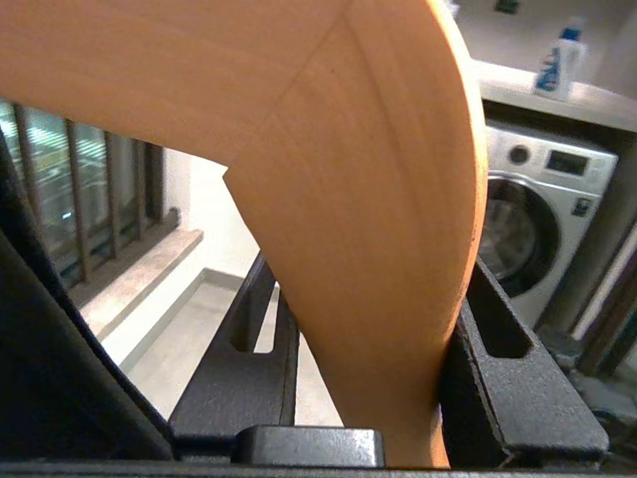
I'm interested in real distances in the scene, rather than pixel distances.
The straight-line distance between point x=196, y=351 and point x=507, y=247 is 1.10 meters.
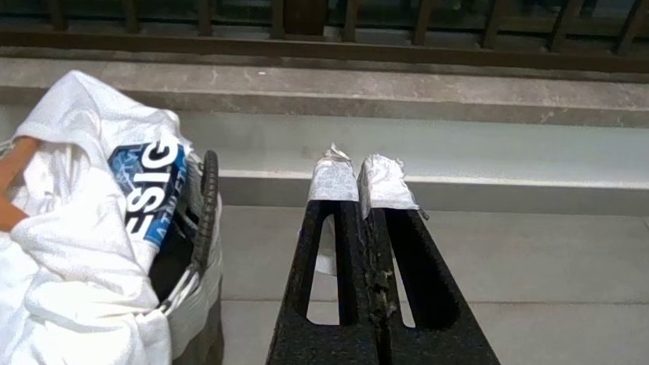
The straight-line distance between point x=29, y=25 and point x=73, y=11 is 0.08 meters.
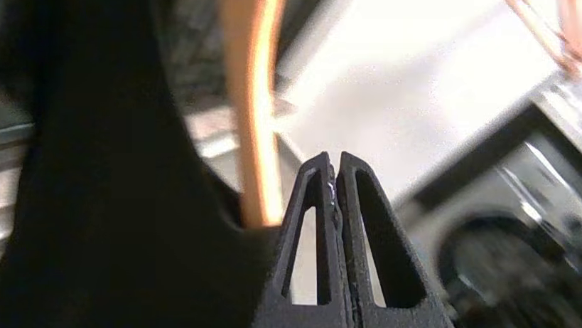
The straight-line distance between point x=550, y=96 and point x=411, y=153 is 0.47 meters.
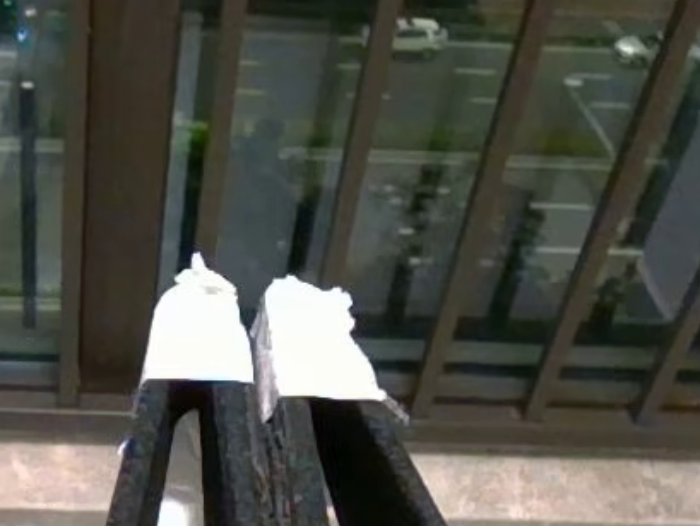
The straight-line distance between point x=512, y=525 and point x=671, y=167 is 0.38 meters.
